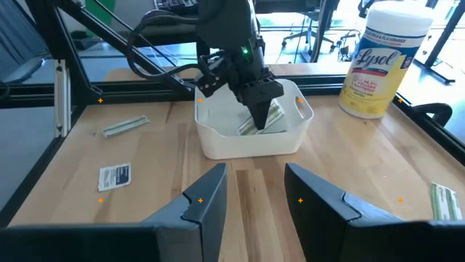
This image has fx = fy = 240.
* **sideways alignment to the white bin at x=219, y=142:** left: 4 centimeters
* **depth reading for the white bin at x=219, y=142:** 38 centimeters
